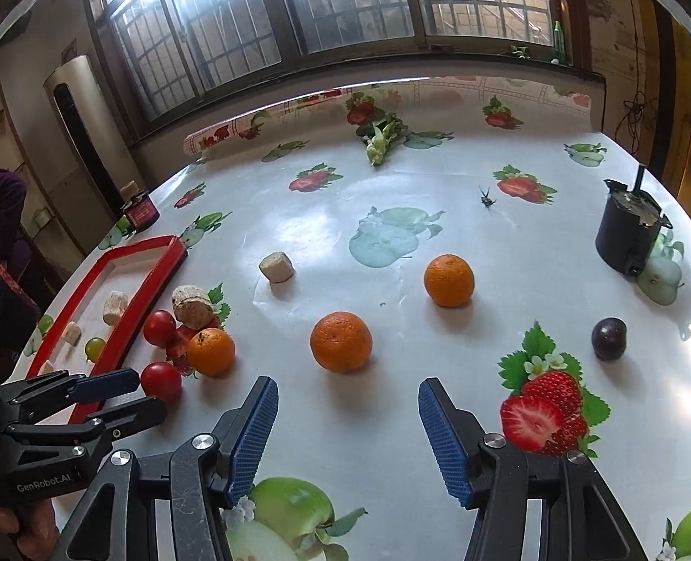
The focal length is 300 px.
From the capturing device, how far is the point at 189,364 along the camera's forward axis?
21.0 cm

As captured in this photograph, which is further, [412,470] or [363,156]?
[363,156]

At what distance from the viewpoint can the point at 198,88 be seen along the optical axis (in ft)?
4.504

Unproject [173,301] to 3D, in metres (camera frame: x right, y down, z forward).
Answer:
(-0.145, 0.015, 0.222)

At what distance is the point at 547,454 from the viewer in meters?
0.111

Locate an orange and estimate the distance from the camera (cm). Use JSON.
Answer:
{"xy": [340, 341], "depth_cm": 16.4}

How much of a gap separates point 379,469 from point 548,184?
34.4cm

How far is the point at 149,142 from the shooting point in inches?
63.35

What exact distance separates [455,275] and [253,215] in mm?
265

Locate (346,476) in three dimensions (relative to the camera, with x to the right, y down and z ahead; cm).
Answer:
(0.1, 10.2, 13.3)

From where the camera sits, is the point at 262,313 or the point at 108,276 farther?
the point at 108,276

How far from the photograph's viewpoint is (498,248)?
8.90 inches

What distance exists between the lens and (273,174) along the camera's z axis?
447mm

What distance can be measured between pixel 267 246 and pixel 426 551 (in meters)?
0.286

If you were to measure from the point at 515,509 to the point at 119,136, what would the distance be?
235.0cm

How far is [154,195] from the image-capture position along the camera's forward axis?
0.547 meters

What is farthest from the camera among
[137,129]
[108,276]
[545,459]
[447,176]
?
[137,129]

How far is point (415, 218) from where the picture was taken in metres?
0.278
